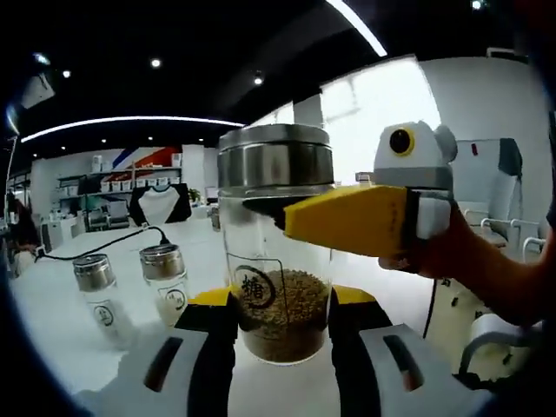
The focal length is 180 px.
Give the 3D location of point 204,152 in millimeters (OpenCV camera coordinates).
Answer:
(-2402, -1662, 4987)

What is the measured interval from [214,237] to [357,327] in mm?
586

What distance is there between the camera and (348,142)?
2376 millimetres

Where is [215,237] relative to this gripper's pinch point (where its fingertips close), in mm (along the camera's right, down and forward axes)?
(-226, 51, 454)

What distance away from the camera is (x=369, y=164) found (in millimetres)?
2184

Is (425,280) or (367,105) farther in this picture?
(367,105)

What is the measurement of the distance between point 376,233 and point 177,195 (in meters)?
1.270

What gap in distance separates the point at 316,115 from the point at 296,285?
308.7 centimetres

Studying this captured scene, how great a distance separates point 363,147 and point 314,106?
114.0 centimetres

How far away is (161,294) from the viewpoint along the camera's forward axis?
0.404 ft

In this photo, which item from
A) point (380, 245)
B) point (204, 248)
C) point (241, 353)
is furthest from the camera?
point (204, 248)

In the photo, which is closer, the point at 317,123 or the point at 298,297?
the point at 298,297

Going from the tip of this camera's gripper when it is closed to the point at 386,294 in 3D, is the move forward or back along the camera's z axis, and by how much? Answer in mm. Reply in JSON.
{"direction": "forward", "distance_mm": 66}

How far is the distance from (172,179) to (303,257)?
17.355 ft

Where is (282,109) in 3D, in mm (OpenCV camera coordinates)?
(-25, -1997, 3370)

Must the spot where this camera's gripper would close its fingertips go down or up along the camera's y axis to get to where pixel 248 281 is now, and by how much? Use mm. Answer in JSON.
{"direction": "up", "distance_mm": 18}

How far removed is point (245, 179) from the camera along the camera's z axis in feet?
0.217

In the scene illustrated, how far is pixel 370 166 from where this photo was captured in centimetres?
217.8

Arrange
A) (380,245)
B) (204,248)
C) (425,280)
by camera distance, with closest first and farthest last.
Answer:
(380,245) < (425,280) < (204,248)

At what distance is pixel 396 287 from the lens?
0.657 ft

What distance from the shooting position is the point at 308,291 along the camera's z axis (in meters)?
0.076

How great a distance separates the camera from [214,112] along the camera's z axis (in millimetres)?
3696

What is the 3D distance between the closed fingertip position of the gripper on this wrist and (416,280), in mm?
221

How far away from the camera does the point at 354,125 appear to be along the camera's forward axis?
2.264 metres

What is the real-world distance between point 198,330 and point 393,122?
2545mm

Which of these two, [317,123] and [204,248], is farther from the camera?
[317,123]

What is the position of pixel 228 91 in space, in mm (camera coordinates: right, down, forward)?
(-1094, -2262, 2934)
